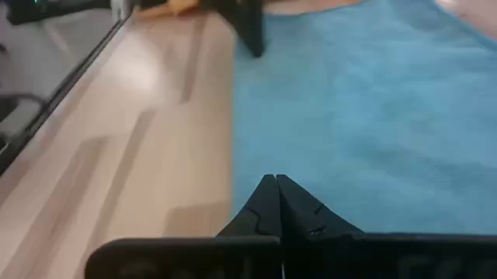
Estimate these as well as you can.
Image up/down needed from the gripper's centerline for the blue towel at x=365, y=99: up
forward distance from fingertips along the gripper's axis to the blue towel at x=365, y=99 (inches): 3.0
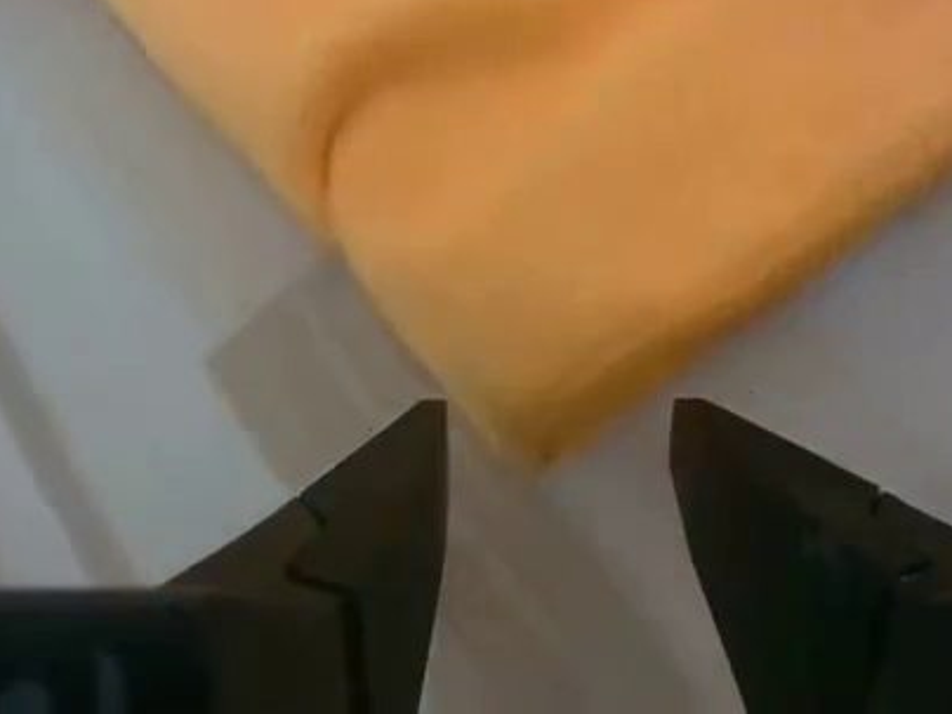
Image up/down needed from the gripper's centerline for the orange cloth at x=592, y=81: up
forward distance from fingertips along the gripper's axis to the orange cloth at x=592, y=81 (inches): 1.5
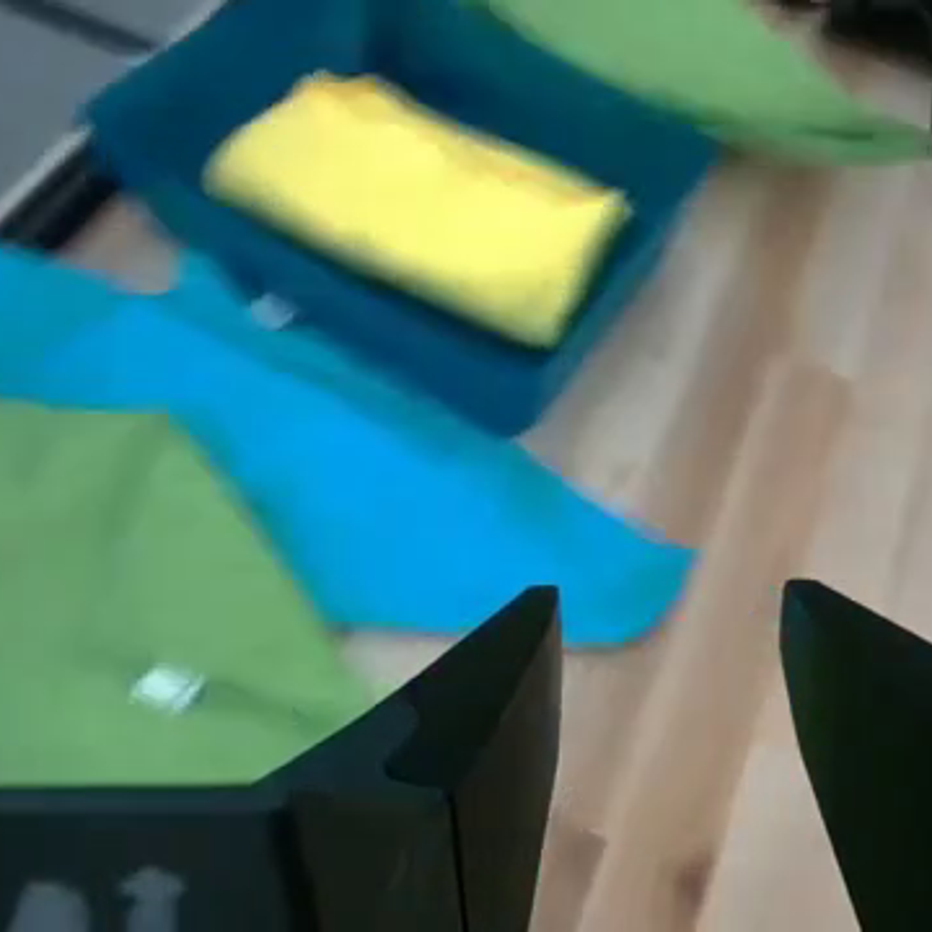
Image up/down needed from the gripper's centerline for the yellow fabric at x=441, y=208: up
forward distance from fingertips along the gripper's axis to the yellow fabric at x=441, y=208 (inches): 14.0
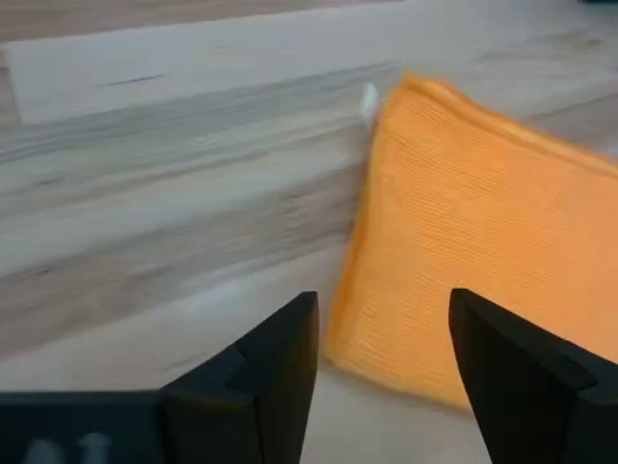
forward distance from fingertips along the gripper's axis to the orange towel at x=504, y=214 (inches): 4.0
